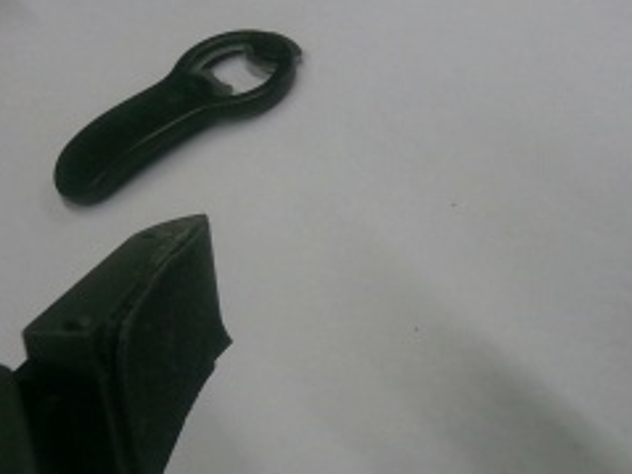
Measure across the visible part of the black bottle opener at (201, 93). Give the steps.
Actual span ≈ 9.8 cm
Endpoints: (55, 174), (294, 43)
Span in pixels = √((294 − 55)² + (174 − 43)²) = 273 px
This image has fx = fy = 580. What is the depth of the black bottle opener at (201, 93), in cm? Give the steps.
Depth = focal length × actual span / span in pixels = 580 × 9.8 / 273 = 20.8 cm
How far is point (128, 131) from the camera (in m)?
0.198
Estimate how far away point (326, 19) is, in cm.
23.4
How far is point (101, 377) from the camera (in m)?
0.066
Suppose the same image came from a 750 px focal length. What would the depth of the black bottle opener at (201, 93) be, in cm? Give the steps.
Depth = focal length × actual span / span in pixels = 750 × 9.8 / 273 = 26.9 cm
